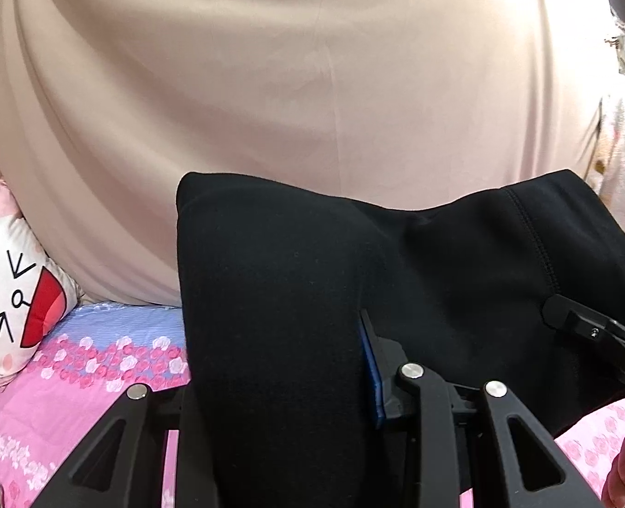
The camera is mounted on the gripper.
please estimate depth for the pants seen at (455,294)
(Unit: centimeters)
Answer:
The z-distance from the camera to the pants seen at (455,294) is 13.7 centimeters.
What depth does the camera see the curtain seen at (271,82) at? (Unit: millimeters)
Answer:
The curtain seen at (271,82) sits 289 millimeters from the camera.
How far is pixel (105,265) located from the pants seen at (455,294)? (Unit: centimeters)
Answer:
A straight line from pixel (105,265) to the pants seen at (455,294) would be 57.6 centimeters long.
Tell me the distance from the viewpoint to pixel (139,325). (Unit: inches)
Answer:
The depth of pixel (139,325) is 19.9 inches.
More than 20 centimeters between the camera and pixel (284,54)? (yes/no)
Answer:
yes
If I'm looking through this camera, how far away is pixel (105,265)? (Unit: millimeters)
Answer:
From the lens, pixel (105,265) is about 450 millimeters away.
